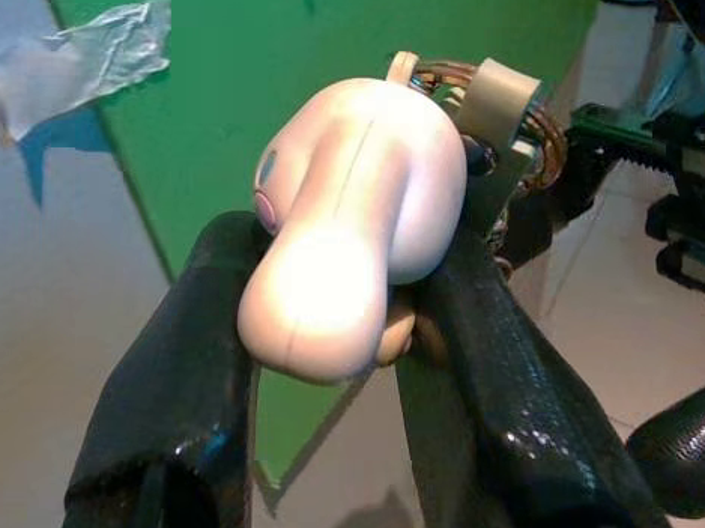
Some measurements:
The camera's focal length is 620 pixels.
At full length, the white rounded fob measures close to 4 cm.
